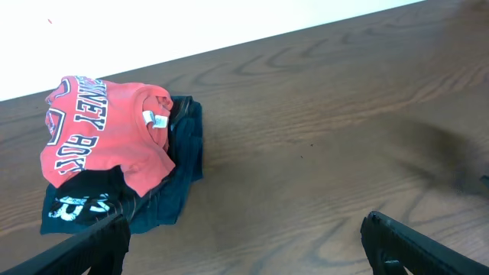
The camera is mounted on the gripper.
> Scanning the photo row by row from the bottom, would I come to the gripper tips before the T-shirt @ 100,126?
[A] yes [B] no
[A] yes
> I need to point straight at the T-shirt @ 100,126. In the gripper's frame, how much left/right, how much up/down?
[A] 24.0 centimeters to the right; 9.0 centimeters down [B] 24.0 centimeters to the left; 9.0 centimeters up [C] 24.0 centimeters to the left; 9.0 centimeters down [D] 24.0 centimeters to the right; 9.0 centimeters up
[C] 24.0 centimeters to the left; 9.0 centimeters down
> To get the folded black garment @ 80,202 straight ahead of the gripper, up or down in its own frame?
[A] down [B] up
[A] down
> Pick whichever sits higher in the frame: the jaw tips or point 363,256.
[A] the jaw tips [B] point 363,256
[A] the jaw tips
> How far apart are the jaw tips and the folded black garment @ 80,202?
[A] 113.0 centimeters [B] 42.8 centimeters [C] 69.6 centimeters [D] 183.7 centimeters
[B] 42.8 centimeters
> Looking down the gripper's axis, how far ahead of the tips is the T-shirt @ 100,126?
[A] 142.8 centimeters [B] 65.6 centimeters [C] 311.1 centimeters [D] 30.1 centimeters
[D] 30.1 centimeters
